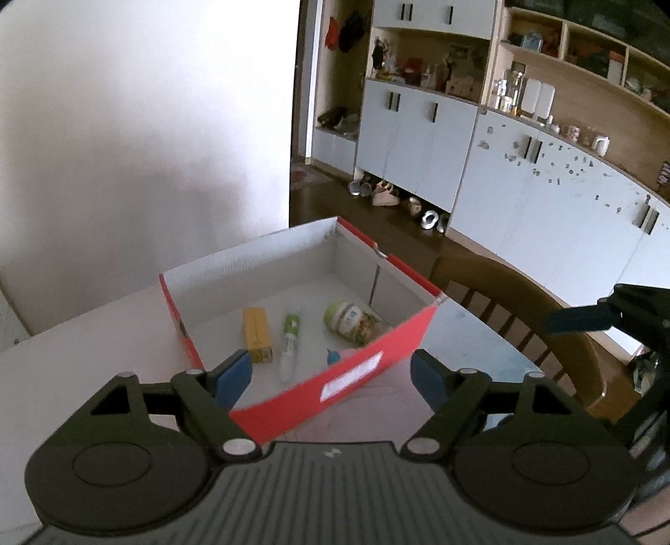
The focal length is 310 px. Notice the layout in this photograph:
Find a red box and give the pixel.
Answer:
(352,373)

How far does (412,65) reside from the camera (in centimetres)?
196.8

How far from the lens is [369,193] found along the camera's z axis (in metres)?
2.451

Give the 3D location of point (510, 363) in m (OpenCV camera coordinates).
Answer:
(0.267, 0.127, 0.399)

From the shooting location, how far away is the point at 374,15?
1.681m

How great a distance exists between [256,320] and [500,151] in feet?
5.794

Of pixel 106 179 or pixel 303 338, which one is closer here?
pixel 303 338

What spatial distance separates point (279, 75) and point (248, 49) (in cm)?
16.5

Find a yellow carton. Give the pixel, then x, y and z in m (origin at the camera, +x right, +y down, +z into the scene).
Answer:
[258, 333], at (-0.089, 0.067, 0.370)

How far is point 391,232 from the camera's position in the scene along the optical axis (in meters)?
2.105

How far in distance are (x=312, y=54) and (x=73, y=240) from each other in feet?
7.992

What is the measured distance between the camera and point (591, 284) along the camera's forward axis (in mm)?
1349

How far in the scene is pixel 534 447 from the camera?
48 mm

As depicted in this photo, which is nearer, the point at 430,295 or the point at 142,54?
the point at 430,295

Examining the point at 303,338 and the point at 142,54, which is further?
the point at 142,54

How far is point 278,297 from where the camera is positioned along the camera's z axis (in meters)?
0.467

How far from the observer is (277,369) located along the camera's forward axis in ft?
1.204

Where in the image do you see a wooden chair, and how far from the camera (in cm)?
[524,319], 51.7 cm

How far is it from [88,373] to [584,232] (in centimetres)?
201.7

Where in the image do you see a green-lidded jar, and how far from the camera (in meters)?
(354, 323), 0.387 meters

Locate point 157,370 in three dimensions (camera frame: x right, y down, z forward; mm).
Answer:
(-222, 117, 344)

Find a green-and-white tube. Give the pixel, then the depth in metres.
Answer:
[290,342], 0.385 metres
